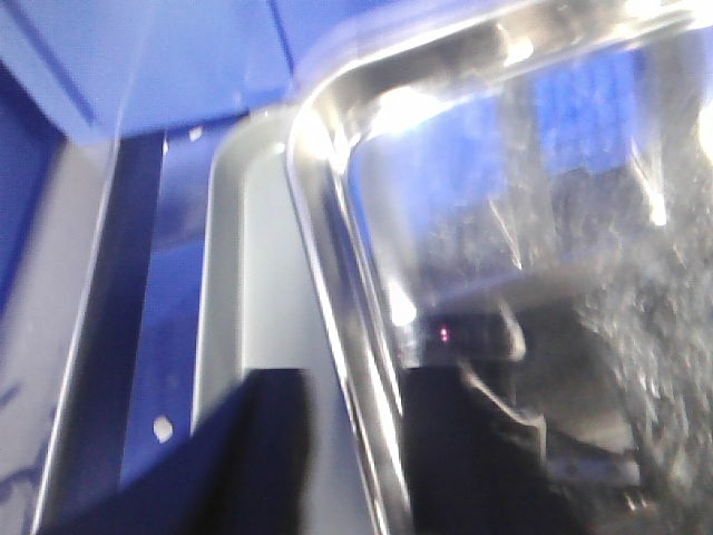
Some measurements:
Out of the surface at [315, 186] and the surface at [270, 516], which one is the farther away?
surface at [315, 186]

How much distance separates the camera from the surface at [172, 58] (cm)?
29.4

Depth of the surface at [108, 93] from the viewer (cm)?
29.7

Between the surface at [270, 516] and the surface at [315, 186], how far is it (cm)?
18.5

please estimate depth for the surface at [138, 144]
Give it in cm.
34.7

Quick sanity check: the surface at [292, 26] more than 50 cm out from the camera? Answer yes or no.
no

